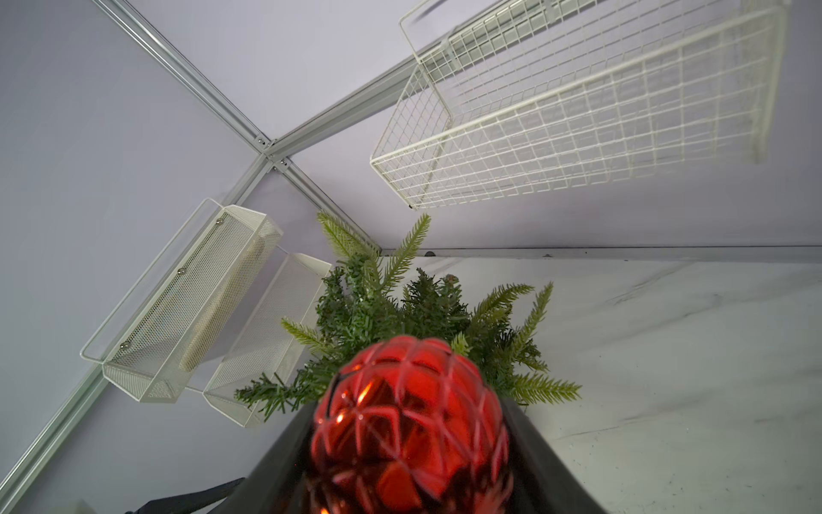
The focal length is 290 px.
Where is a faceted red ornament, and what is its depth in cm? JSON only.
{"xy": [409, 440], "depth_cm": 6.3}
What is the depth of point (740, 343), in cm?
34.4
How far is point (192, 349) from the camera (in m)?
0.474
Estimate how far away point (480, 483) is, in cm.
6.2
